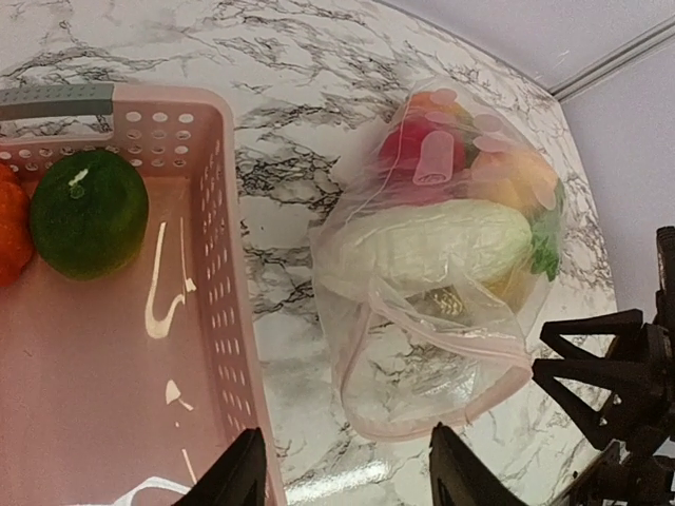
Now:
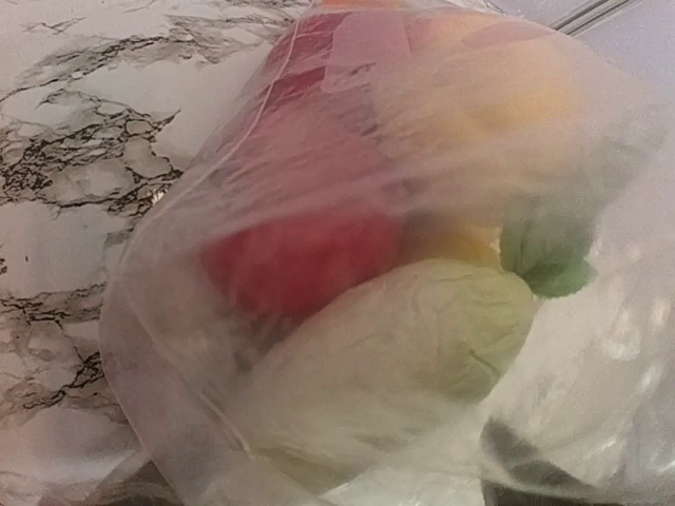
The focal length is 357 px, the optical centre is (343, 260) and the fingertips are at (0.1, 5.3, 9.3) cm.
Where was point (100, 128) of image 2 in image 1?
[298, 160]
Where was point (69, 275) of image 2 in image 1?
[288, 240]
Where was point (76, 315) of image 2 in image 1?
[292, 262]
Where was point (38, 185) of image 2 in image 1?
[266, 188]
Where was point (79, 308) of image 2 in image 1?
[294, 258]
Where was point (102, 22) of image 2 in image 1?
[284, 91]
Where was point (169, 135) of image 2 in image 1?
[336, 170]
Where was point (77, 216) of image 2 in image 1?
[291, 209]
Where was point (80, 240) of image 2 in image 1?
[294, 222]
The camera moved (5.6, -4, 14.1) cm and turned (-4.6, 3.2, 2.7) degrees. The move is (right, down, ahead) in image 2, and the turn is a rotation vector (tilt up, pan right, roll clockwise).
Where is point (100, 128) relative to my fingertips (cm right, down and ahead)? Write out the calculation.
Same point in image 1: (298, 160)
Lens distortion: too large to triangulate
Depth by eye ≈ 13.2 cm
Right of the camera ≈ -11.4 cm
Down from the camera ≈ -6.2 cm
From the fingertips = (right, down, depth) − fingertips = (-11.4, -6.2, 13.2) − (0.1, 5.3, 9.3) = (-11.5, -11.5, 3.9) cm
Is that point where the fingertips would close? no
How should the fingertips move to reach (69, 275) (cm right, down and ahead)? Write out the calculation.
Same point in image 1: (288, 240)
Lens distortion: too large to triangulate
Depth by eye ≈ 11.7 cm
Right of the camera ≈ -11.3 cm
Down from the camera ≈ 0.6 cm
From the fingertips = (right, down, depth) − fingertips = (-11.3, 0.6, 11.7) − (0.1, 5.3, 9.3) = (-11.4, -4.7, 2.4) cm
Is that point where the fingertips would close? no
